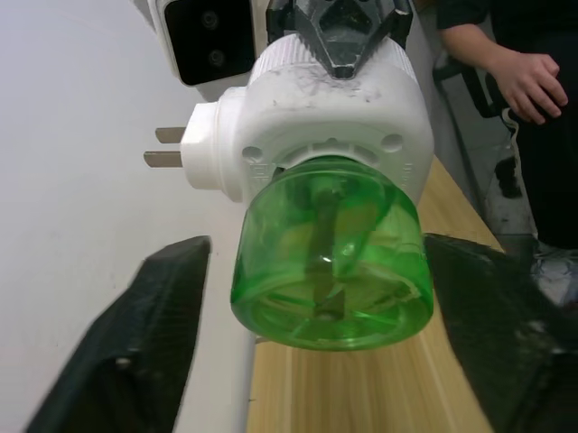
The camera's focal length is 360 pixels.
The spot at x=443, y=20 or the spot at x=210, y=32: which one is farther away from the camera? The farther one is the spot at x=443, y=20.
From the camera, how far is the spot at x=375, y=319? That's 92 millimetres.
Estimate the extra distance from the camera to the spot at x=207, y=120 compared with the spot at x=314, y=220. It's 23 millimetres farther away.
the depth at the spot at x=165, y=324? The depth is 69 millimetres.
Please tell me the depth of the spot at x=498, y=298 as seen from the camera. About 68 millimetres from the camera.
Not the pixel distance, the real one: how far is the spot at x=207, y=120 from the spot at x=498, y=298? About 87 millimetres, straight-line.
